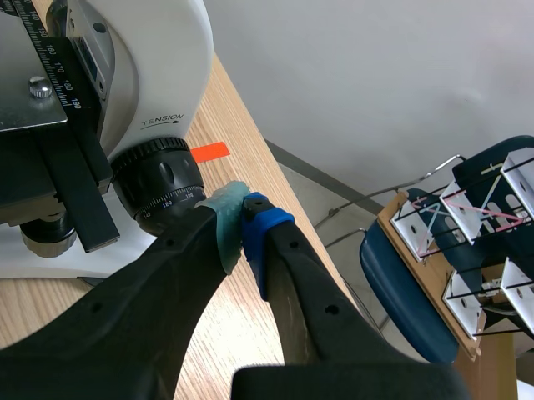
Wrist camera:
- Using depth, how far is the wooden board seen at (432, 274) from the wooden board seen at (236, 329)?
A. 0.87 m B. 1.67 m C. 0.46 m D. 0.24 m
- A
